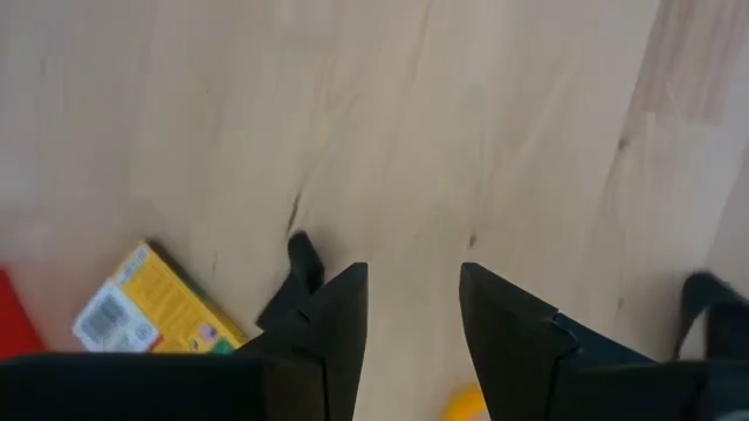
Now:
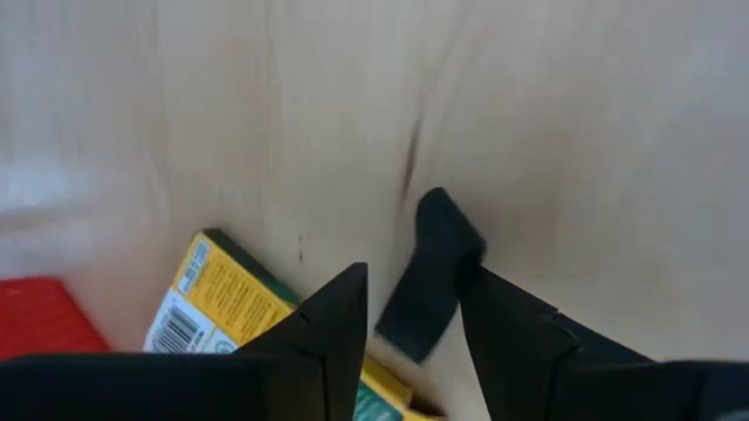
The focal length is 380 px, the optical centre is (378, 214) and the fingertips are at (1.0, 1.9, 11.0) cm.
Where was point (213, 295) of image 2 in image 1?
[143, 287]
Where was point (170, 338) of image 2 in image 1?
[99, 319]
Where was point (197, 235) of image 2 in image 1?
[139, 242]
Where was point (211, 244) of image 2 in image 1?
[149, 250]
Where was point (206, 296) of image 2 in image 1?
[137, 288]
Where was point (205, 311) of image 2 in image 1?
[134, 300]
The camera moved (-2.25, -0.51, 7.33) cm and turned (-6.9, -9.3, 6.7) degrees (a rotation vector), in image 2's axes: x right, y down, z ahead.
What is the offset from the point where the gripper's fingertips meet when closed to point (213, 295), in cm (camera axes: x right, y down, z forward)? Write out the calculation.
Match in image 1: (143, 287)
Lens distortion: small
Corrected for the turn = (143, 287) rotated by (6.9, 9.3, -6.7) degrees = (231, 257)
Shift in y = 257 - 295 = -38 px
Pixels from centre = 257 - 214 = 43 px
Depth = (focal length * move down - pixels from centre * move ahead) / shift = (380 * (-0.51) - 43 * 7.33) / (-38) = (-193.8 - 315.19) / (-38) = -508.99 / (-38) = 13.4 cm
Right of the camera = (x - centre x) * depth / focal length = (213 - 378) * 13.4 / 380 = -5.8 cm
Down from the camera = (y - centre y) * depth / focal length = (295 - 214) * 13.4 / 380 = 2.9 cm
Offset = (right, down, depth) - fingertips = (-5.8, 2.9, 13.4) - (1.0, 1.9, 11.0) = (-6.8, 1.0, 2.4) cm
Is that point where the fingertips would close? no
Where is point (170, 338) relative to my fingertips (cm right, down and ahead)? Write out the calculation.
Match in image 1: (99, 319)
Lens distortion: small
Corrected for the turn = (99, 319) rotated by (6.9, 9.3, -6.7) degrees = (200, 288)
Shift in y = 288 - 338 = -50 px
Pixels from centre = 288 - 214 = 74 px
Depth = (focal length * move down - pixels from centre * move ahead) / shift = (380 * (-0.51) - 74 * 7.33) / (-50) = (-193.8 - 542.42) / (-50) = -736.22 / (-50) = 14.7 cm
Right of the camera = (x - centre x) * depth / focal length = (170 - 378) * 14.7 / 380 = -8.0 cm
Down from the camera = (y - centre y) * depth / focal length = (338 - 214) * 14.7 / 380 = 4.8 cm
Offset = (right, down, depth) - fingertips = (-8.0, 4.8, 14.7) - (1.0, 1.9, 11.0) = (-9.0, 2.9, 3.7) cm
Is that point where the fingertips would close? no
